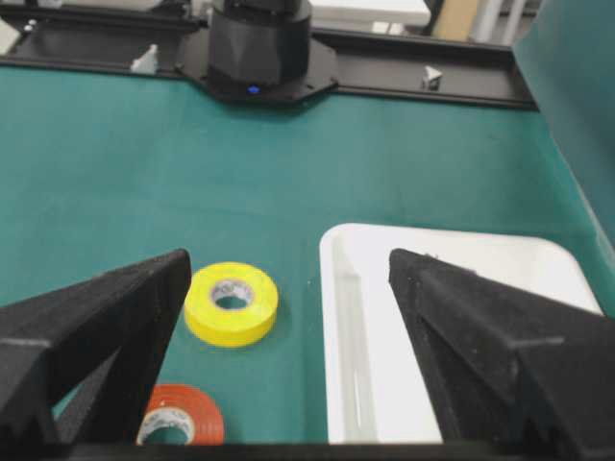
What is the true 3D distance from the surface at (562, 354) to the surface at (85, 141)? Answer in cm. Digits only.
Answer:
62.2
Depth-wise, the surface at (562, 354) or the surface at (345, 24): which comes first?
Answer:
surface at (562, 354)
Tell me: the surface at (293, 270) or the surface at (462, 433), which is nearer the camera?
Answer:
surface at (462, 433)
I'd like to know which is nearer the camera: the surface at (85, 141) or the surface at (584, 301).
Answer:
surface at (584, 301)
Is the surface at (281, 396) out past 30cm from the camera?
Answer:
Yep
